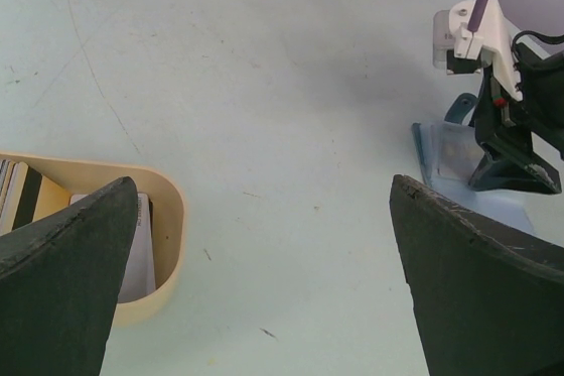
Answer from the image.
Does the end effector have to travel left to line up with the tan oval tray at (83, 176)? (Y/N)
=> Y
Approach-axis distance from fingertips to the tan oval tray at (83, 176), please. Answer in a sentence.
=> Counting only the direction the gripper points, the tan oval tray at (83, 176) is ahead of the jaw tips by 0.092 m.
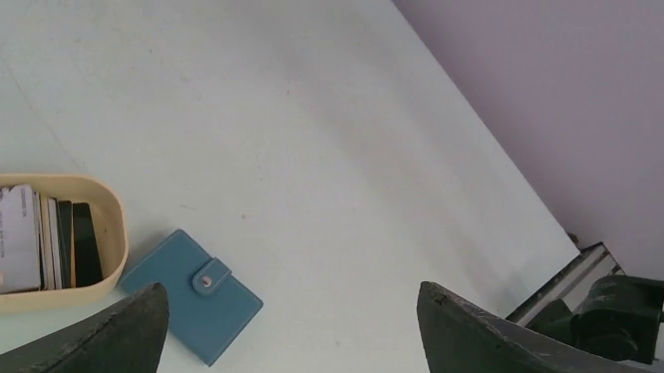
Does the end effector have to travel left to line up with the card holder at (213, 304)? (Y/N)
=> Y
Approach-axis distance from fingertips to the card holder at (213, 304), please. Answer in a sentence.
=> Counting only the direction the gripper points, the card holder at (213, 304) is ahead of the jaw tips by 0.111 m.
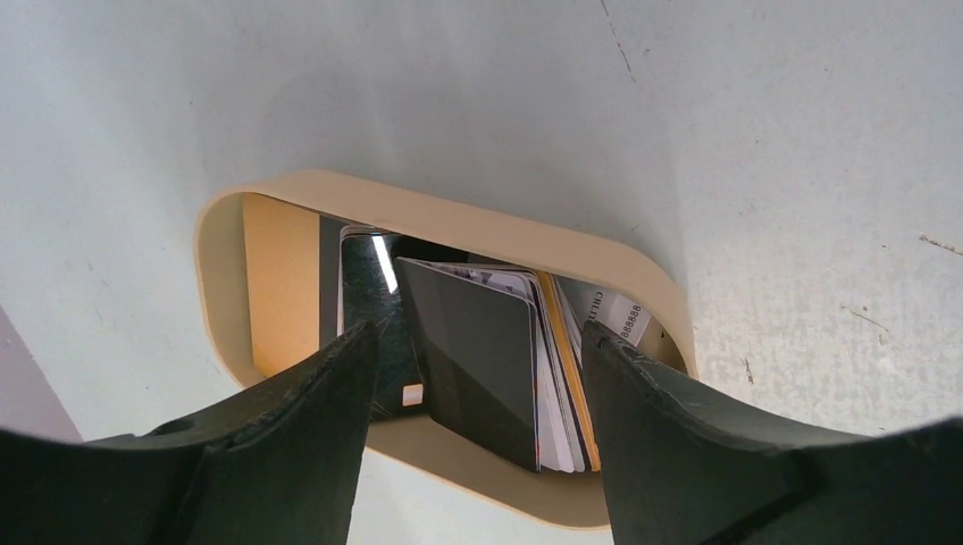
Does the end effector have to travel left to line up with the tan oval tray at (560, 499)? (Y/N)
=> N
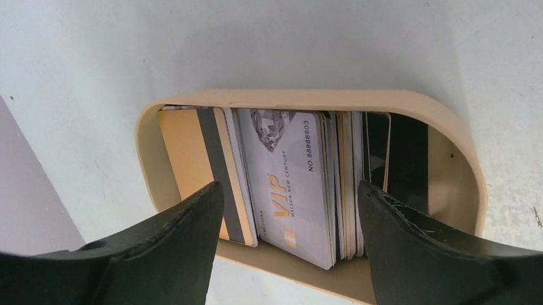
Does the end effector have to travel left to line up with the tan tray at (457, 199)? (Y/N)
=> N
